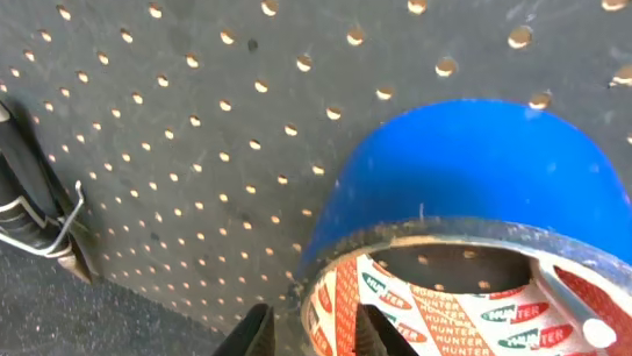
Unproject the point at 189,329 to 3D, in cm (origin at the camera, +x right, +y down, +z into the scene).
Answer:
(-9.6, 11.6, 28.4)

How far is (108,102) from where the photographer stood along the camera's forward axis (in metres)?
0.163

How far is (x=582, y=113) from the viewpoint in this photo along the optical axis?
0.335 ft

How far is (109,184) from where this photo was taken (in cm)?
20.4

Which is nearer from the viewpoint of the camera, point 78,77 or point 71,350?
point 78,77

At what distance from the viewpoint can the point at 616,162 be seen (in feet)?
0.350

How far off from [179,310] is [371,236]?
254mm

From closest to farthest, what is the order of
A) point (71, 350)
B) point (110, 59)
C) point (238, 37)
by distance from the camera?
point (238, 37) < point (110, 59) < point (71, 350)

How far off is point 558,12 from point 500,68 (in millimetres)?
17

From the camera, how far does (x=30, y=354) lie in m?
0.259

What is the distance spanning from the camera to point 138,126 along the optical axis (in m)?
0.165

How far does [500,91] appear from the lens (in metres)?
0.106

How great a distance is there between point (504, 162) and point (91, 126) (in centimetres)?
17.5

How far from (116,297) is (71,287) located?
0.121 feet

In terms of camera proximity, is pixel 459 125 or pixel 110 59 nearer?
pixel 459 125

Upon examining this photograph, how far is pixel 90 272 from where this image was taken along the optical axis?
293mm

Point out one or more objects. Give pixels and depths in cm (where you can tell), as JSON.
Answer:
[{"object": "pegboard", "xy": [177, 85], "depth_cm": 14.3}, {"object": "blue tape roll", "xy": [479, 179], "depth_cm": 7.8}, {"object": "silver peg", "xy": [573, 312]}]

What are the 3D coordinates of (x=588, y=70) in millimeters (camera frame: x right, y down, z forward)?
(68, -27, 96)
